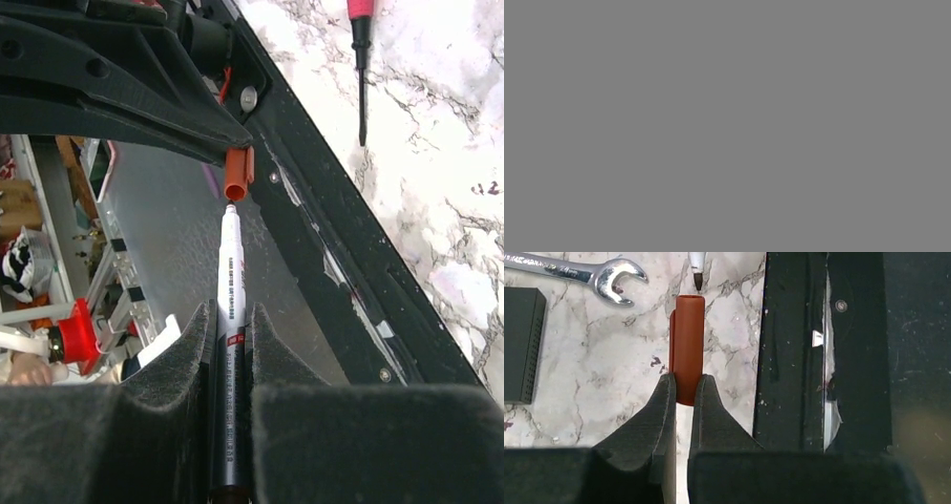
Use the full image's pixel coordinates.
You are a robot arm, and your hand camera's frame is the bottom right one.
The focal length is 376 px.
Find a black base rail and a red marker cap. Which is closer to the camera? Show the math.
Black base rail: at (819, 295), depth ≈ 37.3 cm
Red marker cap: at (687, 348), depth ≈ 13.9 cm
Comparison: 13.9 < 37.3
Answer: red marker cap
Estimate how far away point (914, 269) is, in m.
0.387
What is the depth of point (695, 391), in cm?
14.4
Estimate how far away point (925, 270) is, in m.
0.388
